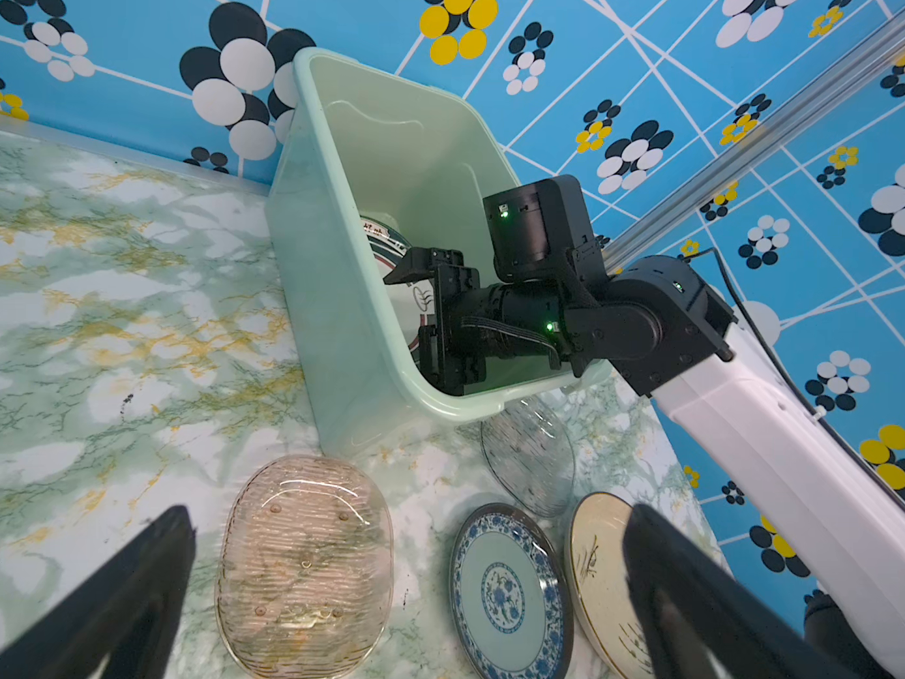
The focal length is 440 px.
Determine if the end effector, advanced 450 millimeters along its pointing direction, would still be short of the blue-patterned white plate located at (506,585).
Nope
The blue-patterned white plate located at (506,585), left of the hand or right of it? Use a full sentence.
In the photo, the blue-patterned white plate located at (506,585) is found to the right of the gripper.
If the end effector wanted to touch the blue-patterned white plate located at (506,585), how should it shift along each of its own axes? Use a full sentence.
The TCP reaches the blue-patterned white plate located at (506,585) after a tool-frame translation of 105 millimeters to the right, 371 millimeters down and 202 millimeters forward.
